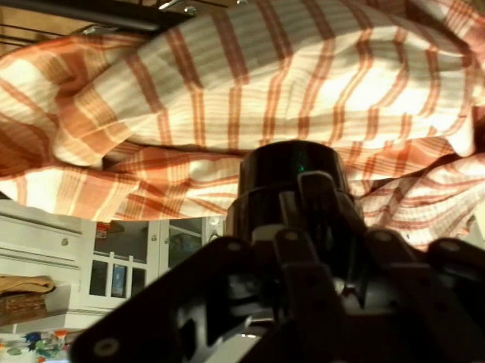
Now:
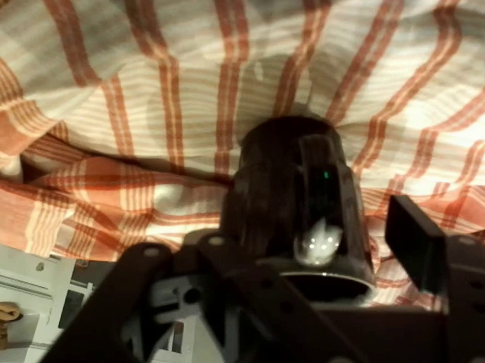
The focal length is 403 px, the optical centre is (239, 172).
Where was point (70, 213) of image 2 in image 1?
[136, 187]
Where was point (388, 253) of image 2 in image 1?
[363, 192]
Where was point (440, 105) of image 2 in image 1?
[370, 95]
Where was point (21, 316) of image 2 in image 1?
[55, 287]
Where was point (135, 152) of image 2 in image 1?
[173, 142]
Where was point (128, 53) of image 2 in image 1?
[182, 93]
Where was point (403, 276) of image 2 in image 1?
[375, 208]
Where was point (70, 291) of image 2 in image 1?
[94, 261]
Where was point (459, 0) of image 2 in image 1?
[370, 36]
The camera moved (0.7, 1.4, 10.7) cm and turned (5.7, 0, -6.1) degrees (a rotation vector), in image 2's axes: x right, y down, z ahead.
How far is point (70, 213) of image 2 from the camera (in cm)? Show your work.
In image 1: (136, 187)
Lens distortion: small
With the camera's turn undone = (136, 187) rotated by (-5.7, 0, 6.1) degrees = (132, 216)
Disparity in x = 132 - 70 = 62 px
Pixels from centre = 132 - 239 = -107 px
Depth = (focal length * move right - pixels from centre * move ahead) / disparity = (403 * 0.7 - (-107) * 10.7) / 62 = (282.1 - (-1144.9)) / 62 = 1427 / 62 = 23.0 cm
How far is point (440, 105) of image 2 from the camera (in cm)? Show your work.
In image 1: (370, 95)
Lens distortion: small
With the camera's turn undone = (370, 95) rotated by (-5.7, 0, 6.1) degrees = (374, 150)
Disparity in x = 374 - 440 = -66 px
Pixels from centre = 374 - 239 = 135 px
Depth = (focal length * move right - pixels from centre * move ahead) / disparity = (403 * 0.7 - 135 * 10.7) / (-66) = (282.1 - 1444.5) / (-66) = -1162.4 / (-66) = 17.6 cm
